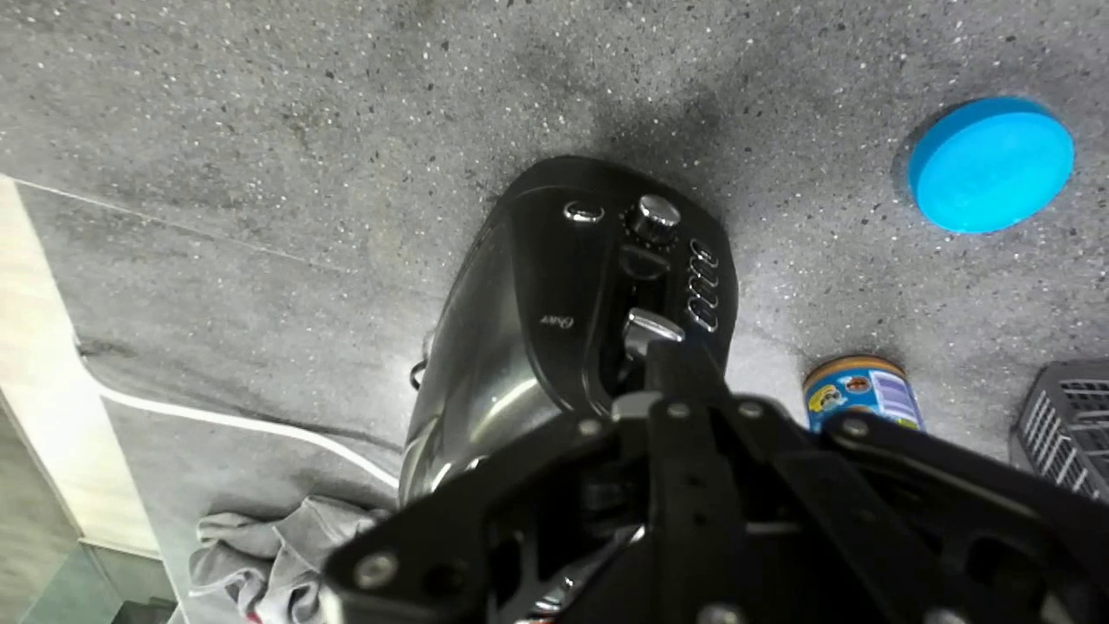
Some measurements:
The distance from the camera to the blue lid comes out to thirty-three centimetres.
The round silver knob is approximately two centimetres in width.
